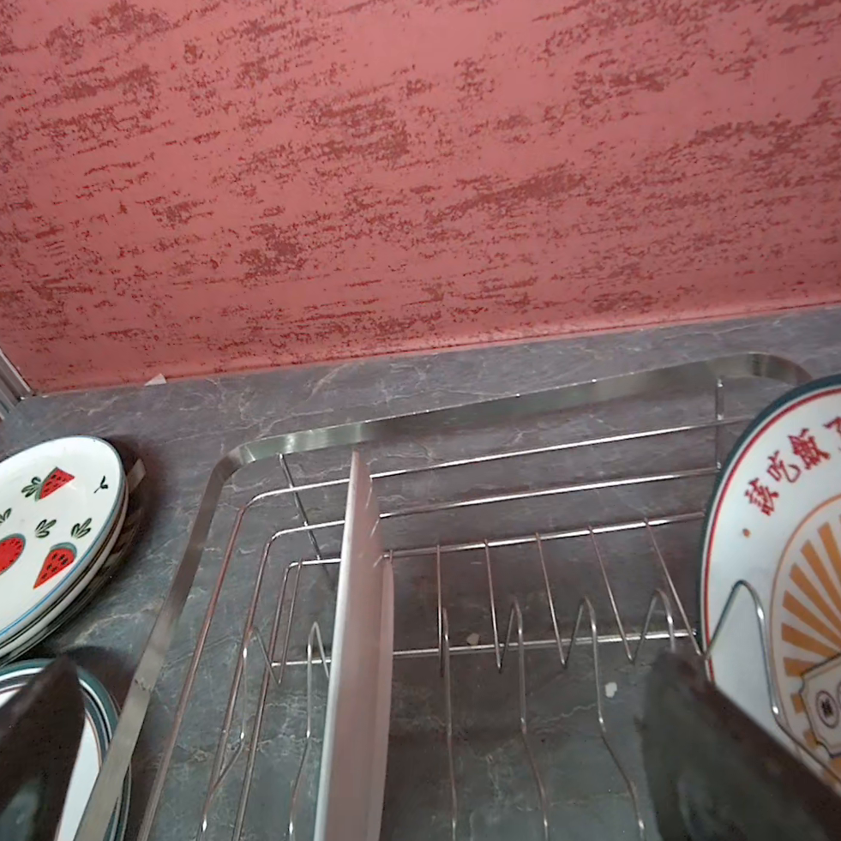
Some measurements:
Which direction in the picture, right or left, would the prongs near (521, 639) travel if it were pushed directly toward the gripper?
Left.
If the prongs near (521, 639) were slid left in the camera's view with the gripper held still, would the two get closer?
Yes.
